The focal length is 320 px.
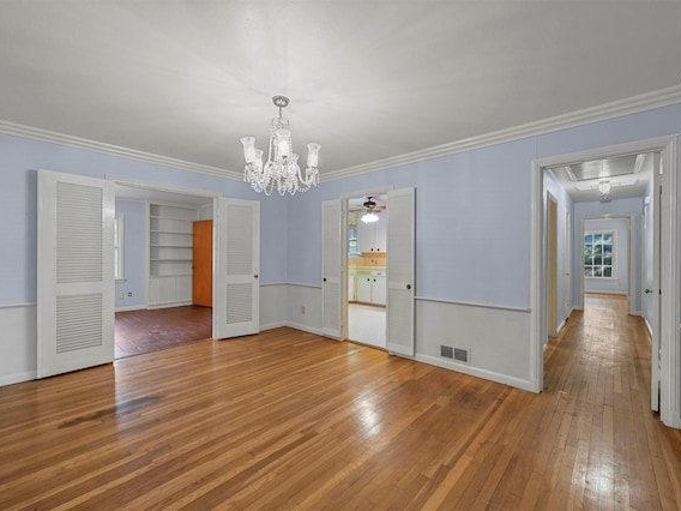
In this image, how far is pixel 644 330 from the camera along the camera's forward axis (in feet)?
18.2

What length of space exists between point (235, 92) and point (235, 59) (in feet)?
1.47

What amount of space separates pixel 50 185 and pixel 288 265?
332 cm

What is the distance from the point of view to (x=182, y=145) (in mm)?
3641

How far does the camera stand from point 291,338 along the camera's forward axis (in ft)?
15.7

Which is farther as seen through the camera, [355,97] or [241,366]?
[241,366]

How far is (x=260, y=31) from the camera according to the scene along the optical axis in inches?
69.3

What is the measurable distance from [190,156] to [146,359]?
2579 mm

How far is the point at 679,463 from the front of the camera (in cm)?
204

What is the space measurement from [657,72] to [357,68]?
2.05 meters

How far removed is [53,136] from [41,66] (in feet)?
4.99

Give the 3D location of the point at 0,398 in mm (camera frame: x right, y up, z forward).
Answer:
(-2979, -1255, 2691)

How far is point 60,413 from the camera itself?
247 cm

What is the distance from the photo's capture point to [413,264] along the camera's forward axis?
393 centimetres

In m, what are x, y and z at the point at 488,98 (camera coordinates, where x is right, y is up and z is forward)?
(1.18, 1.25, 2.58)

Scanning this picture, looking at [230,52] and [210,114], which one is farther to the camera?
[210,114]

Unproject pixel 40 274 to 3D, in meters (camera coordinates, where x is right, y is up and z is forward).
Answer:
(-3.01, -0.19, 3.09)

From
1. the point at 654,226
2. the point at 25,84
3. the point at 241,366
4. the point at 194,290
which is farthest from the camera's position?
the point at 194,290

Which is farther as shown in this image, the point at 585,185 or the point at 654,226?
the point at 585,185

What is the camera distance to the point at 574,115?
2842 millimetres

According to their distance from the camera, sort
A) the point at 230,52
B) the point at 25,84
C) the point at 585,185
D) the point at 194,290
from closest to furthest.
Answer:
the point at 230,52 → the point at 25,84 → the point at 585,185 → the point at 194,290

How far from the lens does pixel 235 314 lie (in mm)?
4764

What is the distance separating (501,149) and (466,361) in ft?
7.42
